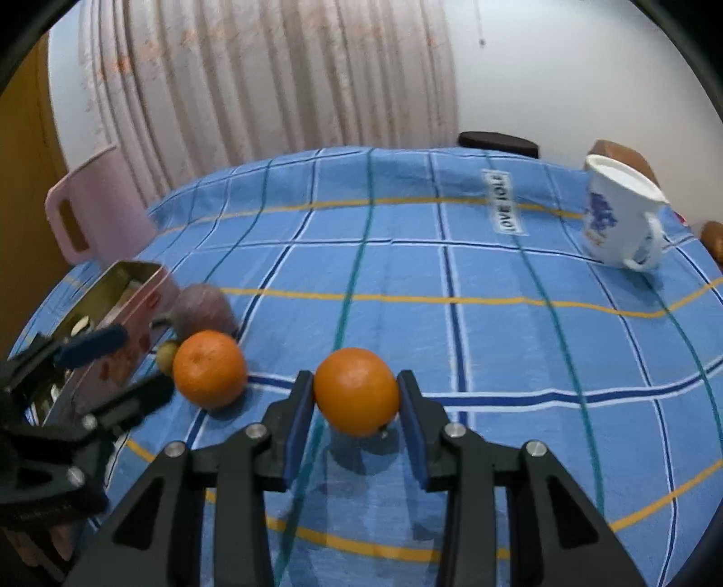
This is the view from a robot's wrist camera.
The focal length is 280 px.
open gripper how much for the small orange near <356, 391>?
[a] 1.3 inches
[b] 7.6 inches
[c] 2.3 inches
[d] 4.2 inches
[a]
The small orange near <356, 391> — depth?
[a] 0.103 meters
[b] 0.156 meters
[a]
